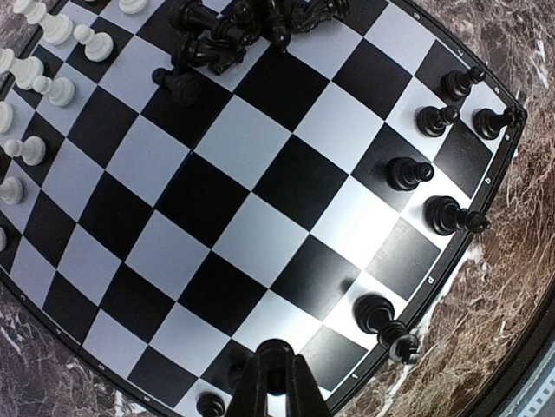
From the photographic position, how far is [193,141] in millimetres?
128

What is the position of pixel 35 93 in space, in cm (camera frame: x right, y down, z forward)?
(-13.2, -6.5, 12.3)

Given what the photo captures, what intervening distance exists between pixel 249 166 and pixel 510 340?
22.4 cm

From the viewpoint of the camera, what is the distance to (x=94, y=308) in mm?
133

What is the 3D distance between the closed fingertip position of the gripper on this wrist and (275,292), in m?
0.044

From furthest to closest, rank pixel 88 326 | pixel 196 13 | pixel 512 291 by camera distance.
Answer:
pixel 512 291, pixel 88 326, pixel 196 13

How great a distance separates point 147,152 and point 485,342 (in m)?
0.240

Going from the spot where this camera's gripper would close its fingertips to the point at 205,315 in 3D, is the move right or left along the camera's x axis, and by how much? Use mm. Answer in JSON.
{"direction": "left", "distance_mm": 33}

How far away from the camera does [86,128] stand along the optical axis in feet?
0.412

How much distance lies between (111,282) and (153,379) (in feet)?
0.191

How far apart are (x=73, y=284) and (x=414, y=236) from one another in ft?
0.579

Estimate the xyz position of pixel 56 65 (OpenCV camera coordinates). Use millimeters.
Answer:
(-118, -80, 122)

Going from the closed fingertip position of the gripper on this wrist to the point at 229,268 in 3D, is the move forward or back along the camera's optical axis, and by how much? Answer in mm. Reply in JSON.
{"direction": "forward", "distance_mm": 39}

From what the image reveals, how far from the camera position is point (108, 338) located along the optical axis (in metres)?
0.134

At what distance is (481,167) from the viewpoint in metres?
0.131

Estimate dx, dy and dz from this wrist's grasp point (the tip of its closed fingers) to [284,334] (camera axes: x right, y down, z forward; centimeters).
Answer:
(0.4, 0.5, 4.2)

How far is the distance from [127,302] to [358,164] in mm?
130

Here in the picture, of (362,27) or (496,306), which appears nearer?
(362,27)

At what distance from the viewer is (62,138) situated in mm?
126

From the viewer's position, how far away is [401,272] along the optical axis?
0.133 meters

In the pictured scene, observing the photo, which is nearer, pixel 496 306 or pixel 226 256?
pixel 226 256

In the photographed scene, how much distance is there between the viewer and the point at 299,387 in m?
0.070

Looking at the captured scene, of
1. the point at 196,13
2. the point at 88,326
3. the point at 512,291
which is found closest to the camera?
the point at 196,13

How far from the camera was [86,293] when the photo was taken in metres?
0.132

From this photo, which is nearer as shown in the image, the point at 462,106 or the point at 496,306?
the point at 462,106

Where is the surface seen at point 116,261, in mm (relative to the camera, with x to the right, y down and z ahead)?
(-75, 25, 131)

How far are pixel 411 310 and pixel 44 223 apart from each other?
0.199m
